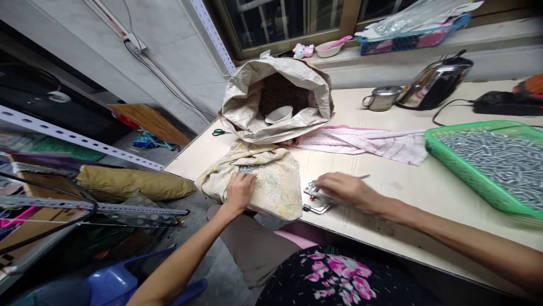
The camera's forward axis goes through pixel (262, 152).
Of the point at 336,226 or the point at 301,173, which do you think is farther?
the point at 301,173

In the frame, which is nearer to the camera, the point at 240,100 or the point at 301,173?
the point at 301,173

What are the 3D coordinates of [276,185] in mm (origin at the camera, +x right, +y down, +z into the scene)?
(43, 135, 414)

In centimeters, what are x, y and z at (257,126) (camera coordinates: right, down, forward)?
(-1.7, -12.3, 47.9)

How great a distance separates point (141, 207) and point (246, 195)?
3.287ft

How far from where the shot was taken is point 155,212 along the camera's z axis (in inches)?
37.56

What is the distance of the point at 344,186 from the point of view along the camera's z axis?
0.239 m

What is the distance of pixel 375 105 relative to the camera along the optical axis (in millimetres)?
501

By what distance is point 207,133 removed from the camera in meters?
0.699

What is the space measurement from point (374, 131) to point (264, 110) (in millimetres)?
424

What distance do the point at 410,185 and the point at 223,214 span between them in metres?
0.465

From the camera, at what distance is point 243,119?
45.6cm

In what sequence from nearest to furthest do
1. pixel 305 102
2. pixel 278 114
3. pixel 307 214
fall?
pixel 307 214, pixel 278 114, pixel 305 102

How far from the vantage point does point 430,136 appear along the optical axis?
1.143ft

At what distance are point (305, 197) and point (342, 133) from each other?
11.88 inches

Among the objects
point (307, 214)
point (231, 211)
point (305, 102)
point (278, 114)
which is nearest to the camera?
point (231, 211)

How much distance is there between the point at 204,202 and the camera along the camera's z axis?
126.0 cm

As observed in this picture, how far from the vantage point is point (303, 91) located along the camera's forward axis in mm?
584

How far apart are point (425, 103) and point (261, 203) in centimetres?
68.7

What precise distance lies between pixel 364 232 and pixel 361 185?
166 millimetres

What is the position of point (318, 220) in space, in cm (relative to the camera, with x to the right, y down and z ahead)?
(13.7, 22.1, 32.7)

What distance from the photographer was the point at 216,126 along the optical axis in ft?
2.322
